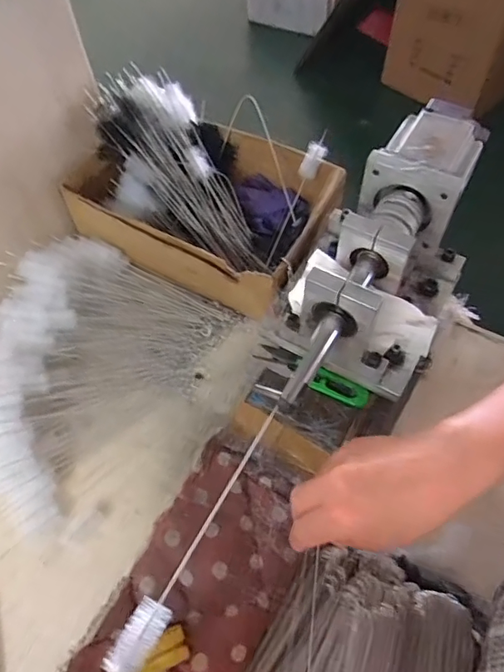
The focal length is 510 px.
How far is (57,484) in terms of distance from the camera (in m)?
0.473

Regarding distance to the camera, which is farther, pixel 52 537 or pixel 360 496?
pixel 52 537

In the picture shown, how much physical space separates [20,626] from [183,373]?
0.266 metres

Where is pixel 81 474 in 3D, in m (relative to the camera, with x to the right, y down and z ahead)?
(-0.162, 0.132, 0.485)

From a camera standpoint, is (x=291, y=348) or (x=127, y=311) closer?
(x=291, y=348)

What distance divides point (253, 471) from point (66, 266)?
310 millimetres

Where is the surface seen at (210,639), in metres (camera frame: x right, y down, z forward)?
(-0.031, 0.222, 0.372)

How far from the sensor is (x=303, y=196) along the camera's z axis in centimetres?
63.7

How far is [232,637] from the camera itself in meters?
0.375

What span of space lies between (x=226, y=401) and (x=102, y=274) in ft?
0.671

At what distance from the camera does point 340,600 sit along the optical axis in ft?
1.262

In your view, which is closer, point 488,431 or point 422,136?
point 488,431

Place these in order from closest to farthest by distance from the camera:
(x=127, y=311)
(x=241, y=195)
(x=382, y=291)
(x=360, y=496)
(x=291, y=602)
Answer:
1. (x=360, y=496)
2. (x=291, y=602)
3. (x=382, y=291)
4. (x=127, y=311)
5. (x=241, y=195)

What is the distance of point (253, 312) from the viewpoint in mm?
567

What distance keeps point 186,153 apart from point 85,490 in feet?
1.268

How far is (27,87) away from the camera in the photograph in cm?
51.4

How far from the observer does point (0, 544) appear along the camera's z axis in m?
0.460

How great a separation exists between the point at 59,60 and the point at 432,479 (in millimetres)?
538

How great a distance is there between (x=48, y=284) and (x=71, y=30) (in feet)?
0.870

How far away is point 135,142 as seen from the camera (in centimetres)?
58.5

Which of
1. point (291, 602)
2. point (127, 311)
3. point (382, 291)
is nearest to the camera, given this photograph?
point (291, 602)

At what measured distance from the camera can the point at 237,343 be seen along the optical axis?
1.873 feet

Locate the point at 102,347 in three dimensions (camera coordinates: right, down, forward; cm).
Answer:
(-15.9, 1.2, 54.0)
